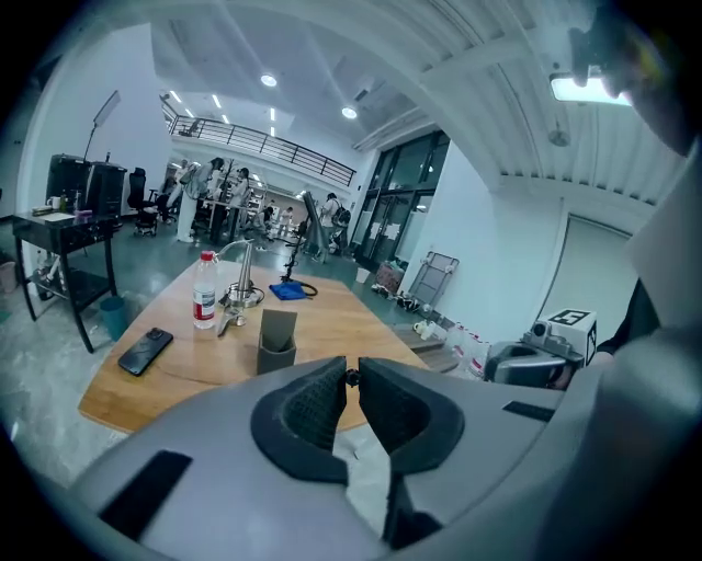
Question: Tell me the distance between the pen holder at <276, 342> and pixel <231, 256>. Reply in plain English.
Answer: About 2.55 m apart.

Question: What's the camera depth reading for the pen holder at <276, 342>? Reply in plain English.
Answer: Looks like 0.37 m.

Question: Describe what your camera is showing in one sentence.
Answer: Your gripper is in front of a wooden table holding a bottle, a dark phone, a grey open-topped holder and a blue item, in a large indoor space with people standing in the background.

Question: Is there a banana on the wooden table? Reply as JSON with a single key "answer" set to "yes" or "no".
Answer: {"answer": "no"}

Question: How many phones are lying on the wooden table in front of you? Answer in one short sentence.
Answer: There is one phone on the table.

